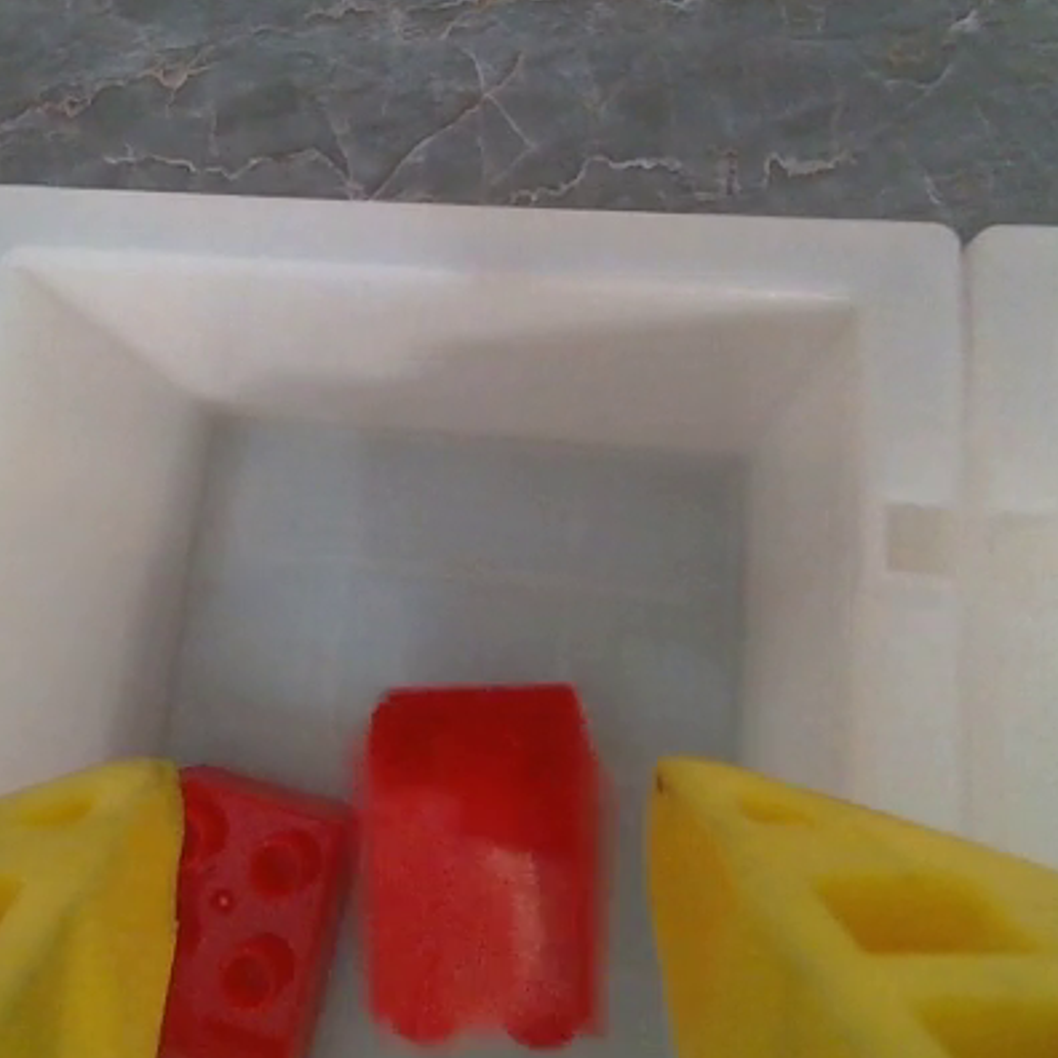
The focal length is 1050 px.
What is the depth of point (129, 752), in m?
0.173
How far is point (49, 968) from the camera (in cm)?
6.2
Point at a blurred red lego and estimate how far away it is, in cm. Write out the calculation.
Position in the image: (471, 853)
Endpoints: (359, 866), (599, 866)
Size in pixels = 599 - 359 = 240 px
True size: about 3.3 cm
Distance = focal length * true size / size in pixels = 1050 * 3.3 / 240 = 14.4 cm
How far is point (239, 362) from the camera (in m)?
0.158
